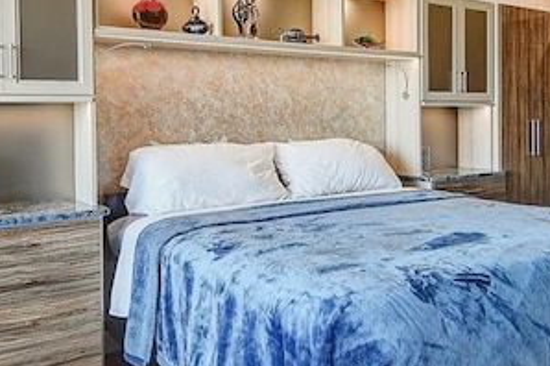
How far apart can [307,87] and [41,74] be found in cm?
174

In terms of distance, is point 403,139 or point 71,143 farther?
point 403,139

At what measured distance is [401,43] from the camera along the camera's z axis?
14.1ft

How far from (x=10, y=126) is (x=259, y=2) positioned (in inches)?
62.3

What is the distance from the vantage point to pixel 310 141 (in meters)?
4.08

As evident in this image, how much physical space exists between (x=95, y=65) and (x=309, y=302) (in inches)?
74.7

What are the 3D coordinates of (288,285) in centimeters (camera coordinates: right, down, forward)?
(5, 31, 202)

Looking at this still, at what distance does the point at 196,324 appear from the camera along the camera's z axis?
8.09ft

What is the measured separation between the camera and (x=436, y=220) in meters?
2.84

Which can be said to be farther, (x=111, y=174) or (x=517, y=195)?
(x=517, y=195)

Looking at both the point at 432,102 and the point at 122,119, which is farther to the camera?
the point at 432,102

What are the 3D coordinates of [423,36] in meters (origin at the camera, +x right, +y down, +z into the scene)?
(1.03, -1.01, 4.19)

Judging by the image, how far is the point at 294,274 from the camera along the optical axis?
81.6 inches

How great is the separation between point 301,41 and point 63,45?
1377 mm

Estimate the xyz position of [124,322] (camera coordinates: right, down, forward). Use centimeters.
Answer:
(-74, 69, 343)

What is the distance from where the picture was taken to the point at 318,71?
13.9 ft

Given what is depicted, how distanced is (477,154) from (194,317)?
119 inches

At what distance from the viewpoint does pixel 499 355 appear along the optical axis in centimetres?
188

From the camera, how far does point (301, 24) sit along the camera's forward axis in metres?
4.11

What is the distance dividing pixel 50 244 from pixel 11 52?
2.84 feet

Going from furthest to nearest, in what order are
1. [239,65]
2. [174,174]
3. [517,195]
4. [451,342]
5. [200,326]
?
1. [517,195]
2. [239,65]
3. [174,174]
4. [200,326]
5. [451,342]

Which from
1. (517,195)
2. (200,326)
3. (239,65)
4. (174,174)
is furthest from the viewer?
(517,195)

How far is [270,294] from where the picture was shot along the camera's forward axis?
2051 millimetres
